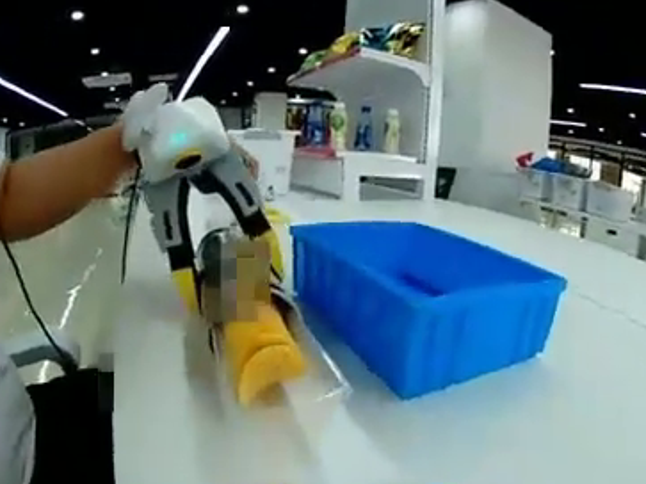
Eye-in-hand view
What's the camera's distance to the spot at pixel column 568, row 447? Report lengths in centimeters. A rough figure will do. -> 17cm from the camera.
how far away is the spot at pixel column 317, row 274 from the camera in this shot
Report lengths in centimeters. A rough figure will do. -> Around 34cm.
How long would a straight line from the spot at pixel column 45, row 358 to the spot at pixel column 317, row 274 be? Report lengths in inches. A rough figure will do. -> That's roughly 17in.
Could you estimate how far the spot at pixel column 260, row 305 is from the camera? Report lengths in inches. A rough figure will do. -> 9in or so.
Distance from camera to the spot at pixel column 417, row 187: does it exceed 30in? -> yes
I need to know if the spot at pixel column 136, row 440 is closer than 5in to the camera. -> no
